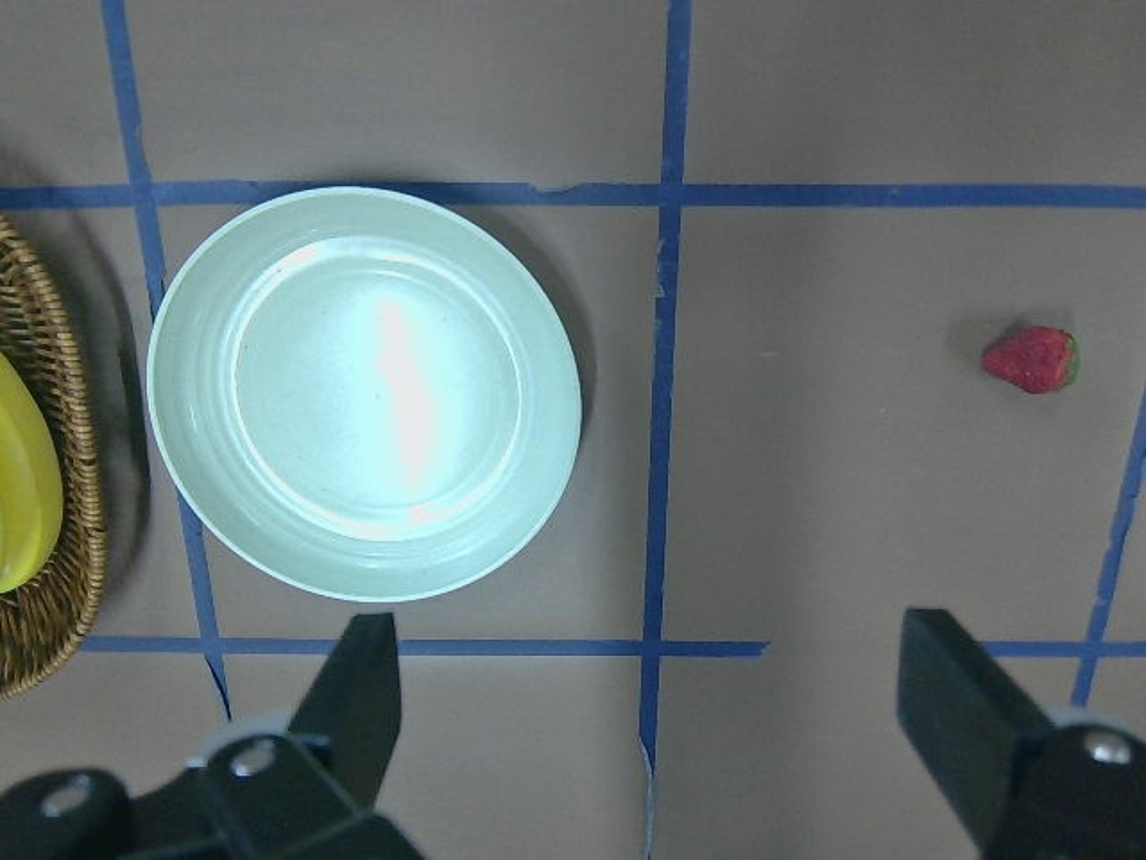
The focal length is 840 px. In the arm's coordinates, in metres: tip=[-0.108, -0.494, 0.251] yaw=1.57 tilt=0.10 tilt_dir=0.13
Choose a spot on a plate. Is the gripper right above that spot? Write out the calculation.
Plate: at (364, 395)
Where the gripper would land: (615, 352)
Offset right in the image ~ -0.120 m
Offset up in the image ~ -0.017 m
Image right, in the arm's axes = (cos(yaw), sin(yaw)) = (cos(1.57), sin(1.57)) = (0.001, 1.000)
Image up, in the arm's axes = (-sin(yaw), cos(yaw)) = (-1.000, 0.001)
Move = offset right * image right + offset up * image up = -0.120 * (0.001, 1.000) + (-0.017) * (-1.000, 0.001) = (0.017, -0.120) m
Target = tip + move = (-0.108, -0.494) + (0.017, -0.120) = (-0.091, -0.614) m
Length of the move = sqrt(0.017**2 + (-0.120)**2) = 0.121 m
Lined up (within 0.02 m)? 0.121 >= 0.02, so no
